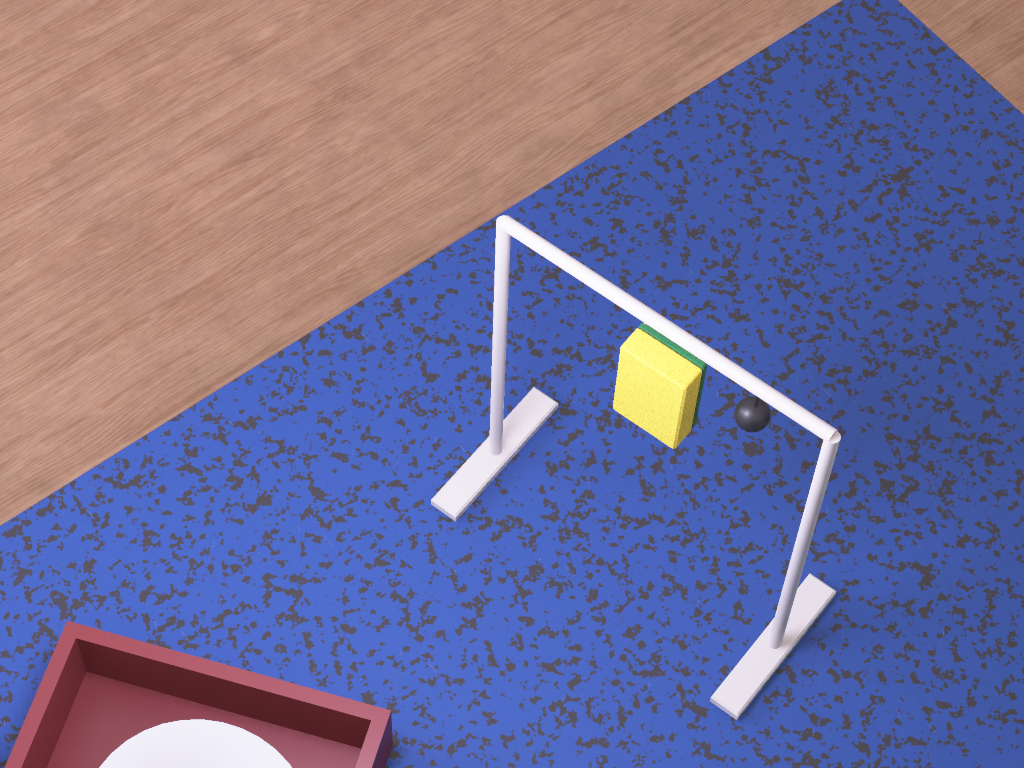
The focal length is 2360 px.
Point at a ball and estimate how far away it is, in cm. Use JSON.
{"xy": [752, 415], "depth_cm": 187.7}
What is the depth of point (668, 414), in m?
1.917
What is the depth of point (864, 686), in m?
2.154
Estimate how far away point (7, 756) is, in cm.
209.9
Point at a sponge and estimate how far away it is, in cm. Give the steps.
Position in the image: (659, 385)
Edges: (619, 359), (697, 411)
Size in the image = sqrt((697 - 619)**2 + (411 - 359)**2) = 94 px
Real size ~ 8.0 cm
Distance from the camera = focal length * real size / size in the image = 2360 * 8.0 / 94 = 200.9 cm
